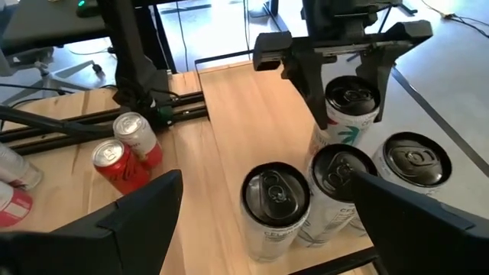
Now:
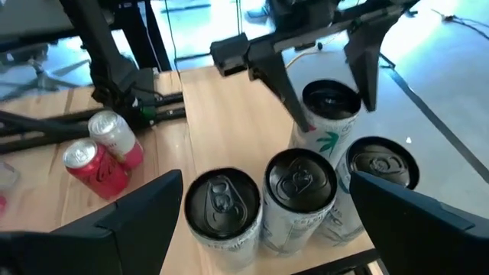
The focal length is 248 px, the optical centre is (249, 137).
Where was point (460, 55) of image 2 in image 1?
[460, 53]
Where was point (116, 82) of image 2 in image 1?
[141, 84]
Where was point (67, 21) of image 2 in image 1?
[79, 25]
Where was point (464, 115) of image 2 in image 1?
[465, 113]
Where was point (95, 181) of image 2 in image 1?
[121, 180]
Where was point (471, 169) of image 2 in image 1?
[473, 165]
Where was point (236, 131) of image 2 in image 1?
[259, 129]
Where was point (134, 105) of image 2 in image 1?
[152, 105]
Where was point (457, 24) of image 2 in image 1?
[456, 22]
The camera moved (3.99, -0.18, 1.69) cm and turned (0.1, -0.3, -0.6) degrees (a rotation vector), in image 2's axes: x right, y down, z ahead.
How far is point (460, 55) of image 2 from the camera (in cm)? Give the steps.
In image 1: (460, 53)
Lens distortion: small
Corrected for the turn = (460, 53) rotated by (-0.1, 0.3, 0.6) degrees = (463, 55)
Parallax in x = 463 - 460 = 3 px, too small to triangulate
Estimated depth ~ 210.7 cm
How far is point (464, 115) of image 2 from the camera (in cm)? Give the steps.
In image 1: (465, 113)
Lens distortion: small
Corrected for the turn = (465, 113) rotated by (-0.1, 0.3, 0.6) degrees = (467, 116)
Parallax in x = 467 - 464 = 3 px, too small to triangulate
Estimated depth ~ 171.2 cm
